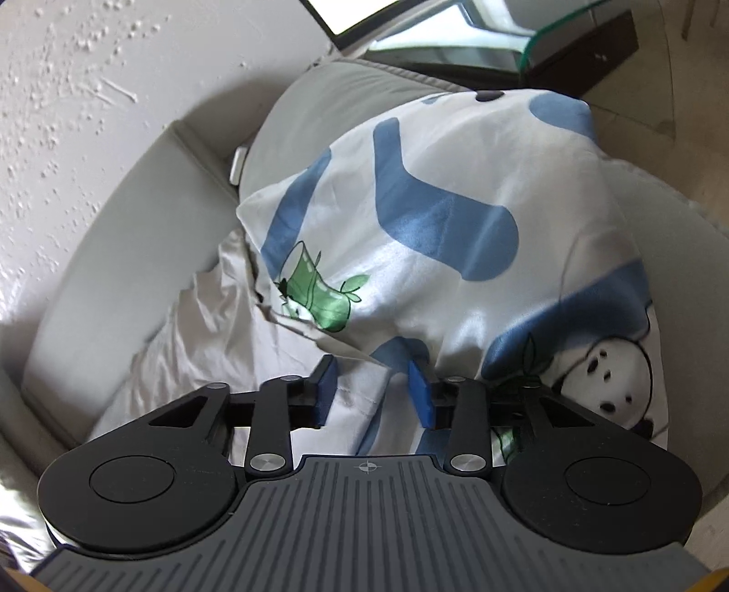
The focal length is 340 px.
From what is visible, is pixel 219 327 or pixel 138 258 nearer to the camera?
pixel 219 327

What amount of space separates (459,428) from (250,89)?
63.7 centimetres

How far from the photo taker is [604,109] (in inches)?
27.00

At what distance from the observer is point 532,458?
55 mm

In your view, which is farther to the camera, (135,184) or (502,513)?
(135,184)

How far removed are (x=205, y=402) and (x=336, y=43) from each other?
686 mm

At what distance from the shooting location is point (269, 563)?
0.109 ft

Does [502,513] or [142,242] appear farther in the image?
[142,242]

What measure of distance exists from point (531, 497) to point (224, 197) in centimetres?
51.1

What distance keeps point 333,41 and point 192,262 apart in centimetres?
48.3

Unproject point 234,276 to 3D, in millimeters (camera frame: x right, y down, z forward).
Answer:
(-170, -21, 391)

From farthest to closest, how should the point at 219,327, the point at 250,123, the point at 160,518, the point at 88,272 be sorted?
the point at 250,123, the point at 88,272, the point at 219,327, the point at 160,518

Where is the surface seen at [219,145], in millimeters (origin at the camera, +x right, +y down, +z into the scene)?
(-285, -272, 538)

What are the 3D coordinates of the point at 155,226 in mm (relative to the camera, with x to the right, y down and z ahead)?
(-331, -101, 430)

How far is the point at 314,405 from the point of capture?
0.095m

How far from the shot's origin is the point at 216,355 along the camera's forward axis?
1.054 ft

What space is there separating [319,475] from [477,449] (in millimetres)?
32

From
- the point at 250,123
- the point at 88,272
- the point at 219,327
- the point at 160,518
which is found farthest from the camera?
the point at 250,123

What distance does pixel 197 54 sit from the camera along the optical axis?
423 mm

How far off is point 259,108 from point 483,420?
2.083ft

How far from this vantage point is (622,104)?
638 mm

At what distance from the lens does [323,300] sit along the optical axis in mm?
164

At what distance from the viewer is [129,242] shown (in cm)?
42.8
